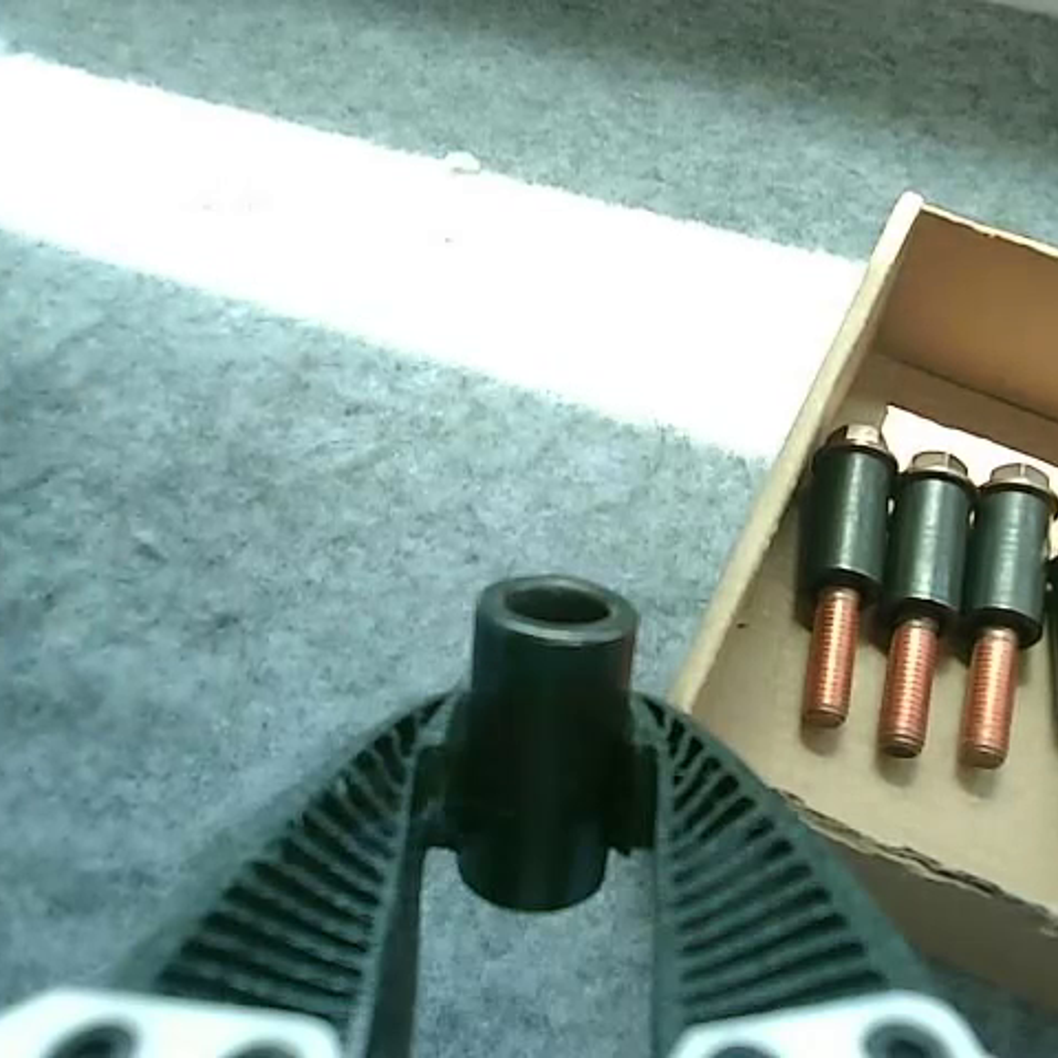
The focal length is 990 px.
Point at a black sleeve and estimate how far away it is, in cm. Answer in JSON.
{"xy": [552, 662], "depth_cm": 10.7}
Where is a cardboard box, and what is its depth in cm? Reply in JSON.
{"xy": [1008, 331], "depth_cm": 25.6}
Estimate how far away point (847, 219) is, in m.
0.32
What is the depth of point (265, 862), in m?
0.09
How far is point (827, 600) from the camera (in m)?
0.22
